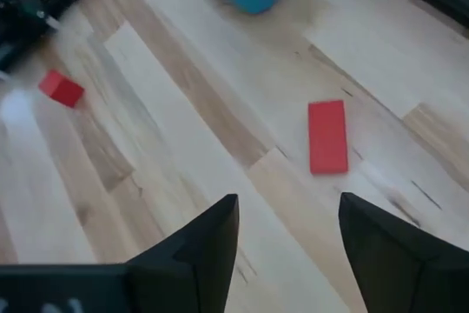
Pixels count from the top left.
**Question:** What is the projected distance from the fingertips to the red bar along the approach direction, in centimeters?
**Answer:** 12.6 cm

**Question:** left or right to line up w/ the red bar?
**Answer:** right

